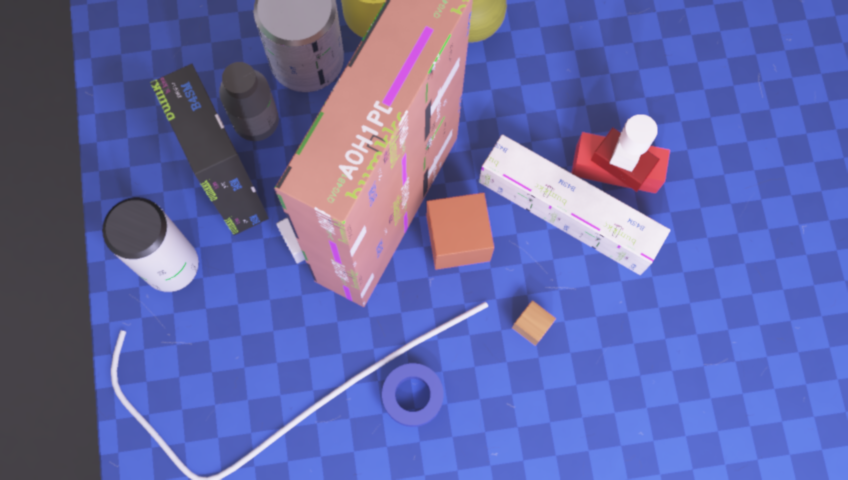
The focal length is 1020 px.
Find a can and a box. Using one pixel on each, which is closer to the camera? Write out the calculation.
Can: at (150, 244), depth ≈ 82.9 cm
Box: at (573, 205), depth ≈ 93.0 cm
Depths: 82.9 < 93.0
Closer to the camera: can
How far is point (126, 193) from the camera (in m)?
0.98
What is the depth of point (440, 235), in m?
0.92
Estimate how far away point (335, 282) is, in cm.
90.6
